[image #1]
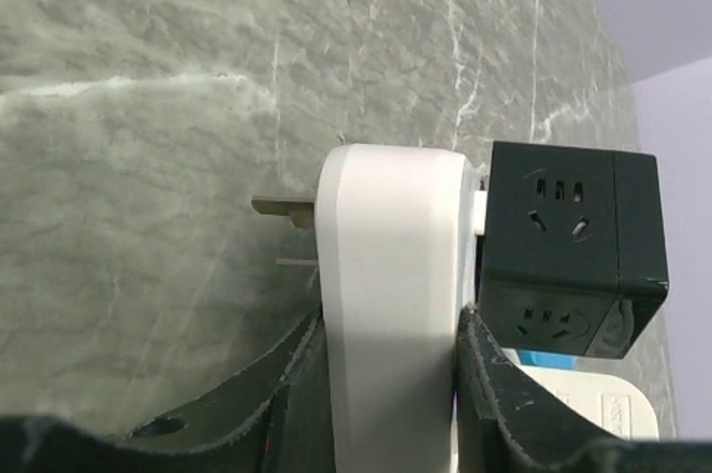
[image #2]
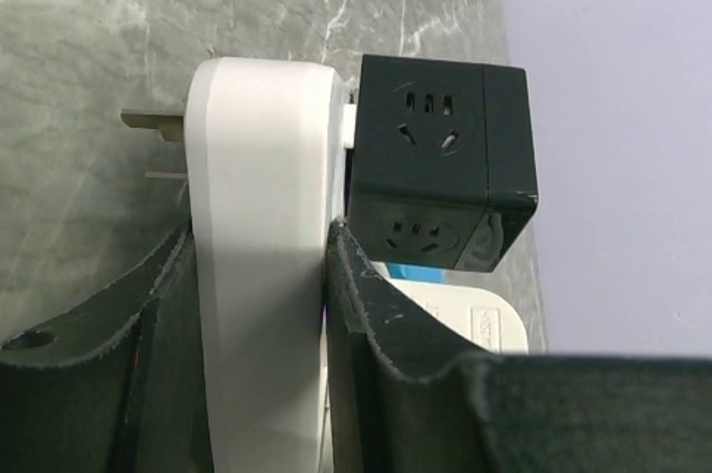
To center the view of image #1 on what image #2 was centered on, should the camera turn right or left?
right

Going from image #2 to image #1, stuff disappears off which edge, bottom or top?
bottom

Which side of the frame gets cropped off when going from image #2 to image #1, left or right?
right

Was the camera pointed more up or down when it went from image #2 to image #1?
up

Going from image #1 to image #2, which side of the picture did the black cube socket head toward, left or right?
left

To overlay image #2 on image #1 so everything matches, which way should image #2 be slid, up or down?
down

